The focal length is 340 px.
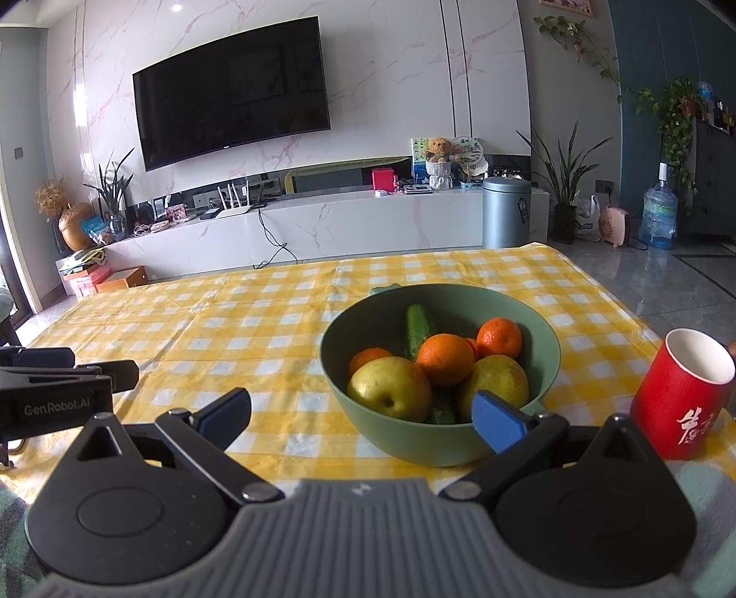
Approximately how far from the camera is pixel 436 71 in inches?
62.18

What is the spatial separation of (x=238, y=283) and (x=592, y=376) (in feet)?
1.933

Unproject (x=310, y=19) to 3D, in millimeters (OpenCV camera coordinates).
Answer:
(-283, -1561, 1344)

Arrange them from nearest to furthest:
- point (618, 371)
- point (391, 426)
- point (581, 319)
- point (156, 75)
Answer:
point (391, 426), point (618, 371), point (581, 319), point (156, 75)

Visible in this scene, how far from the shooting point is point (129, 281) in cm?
176.6

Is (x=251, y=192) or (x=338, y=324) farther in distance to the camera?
(x=251, y=192)

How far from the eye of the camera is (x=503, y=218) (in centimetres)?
151.4

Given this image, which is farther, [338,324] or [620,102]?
[620,102]

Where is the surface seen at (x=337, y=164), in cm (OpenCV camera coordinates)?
(-15.2, -85.1, 190.0)

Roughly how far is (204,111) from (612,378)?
7.017ft

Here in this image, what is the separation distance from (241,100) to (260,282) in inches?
61.19

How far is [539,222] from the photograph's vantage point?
173.3 centimetres

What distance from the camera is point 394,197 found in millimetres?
1725

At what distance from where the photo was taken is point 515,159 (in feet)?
5.948

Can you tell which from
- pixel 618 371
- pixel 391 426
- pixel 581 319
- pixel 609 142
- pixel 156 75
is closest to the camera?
pixel 391 426

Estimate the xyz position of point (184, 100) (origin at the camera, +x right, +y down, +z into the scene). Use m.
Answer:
(-1.052, -1.226, 1.547)

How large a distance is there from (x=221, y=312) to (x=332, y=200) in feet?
4.450

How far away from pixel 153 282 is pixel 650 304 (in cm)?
272.5

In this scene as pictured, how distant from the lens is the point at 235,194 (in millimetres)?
1897

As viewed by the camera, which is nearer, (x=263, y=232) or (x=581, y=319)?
(x=581, y=319)

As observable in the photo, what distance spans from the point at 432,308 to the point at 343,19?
196.1 cm

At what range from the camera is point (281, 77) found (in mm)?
1522

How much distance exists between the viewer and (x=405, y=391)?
0.224 meters
